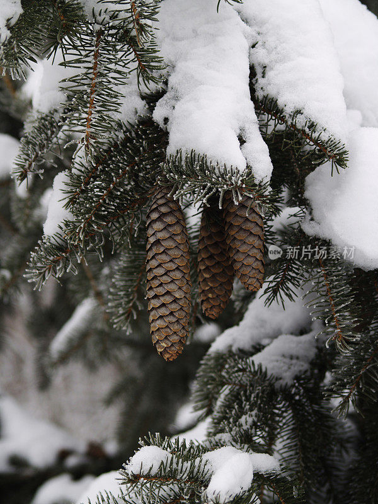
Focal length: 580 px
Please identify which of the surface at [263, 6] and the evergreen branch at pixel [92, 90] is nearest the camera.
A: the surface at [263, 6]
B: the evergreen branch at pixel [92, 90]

B

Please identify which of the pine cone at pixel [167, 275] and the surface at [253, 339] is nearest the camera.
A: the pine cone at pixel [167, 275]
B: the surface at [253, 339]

A

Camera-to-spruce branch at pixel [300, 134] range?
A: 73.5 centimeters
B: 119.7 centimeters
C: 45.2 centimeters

C

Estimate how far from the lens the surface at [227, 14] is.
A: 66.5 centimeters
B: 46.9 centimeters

B

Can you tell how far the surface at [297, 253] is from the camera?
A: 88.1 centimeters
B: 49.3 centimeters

B

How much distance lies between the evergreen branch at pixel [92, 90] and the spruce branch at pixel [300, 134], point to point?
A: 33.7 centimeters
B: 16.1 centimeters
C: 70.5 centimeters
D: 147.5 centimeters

B

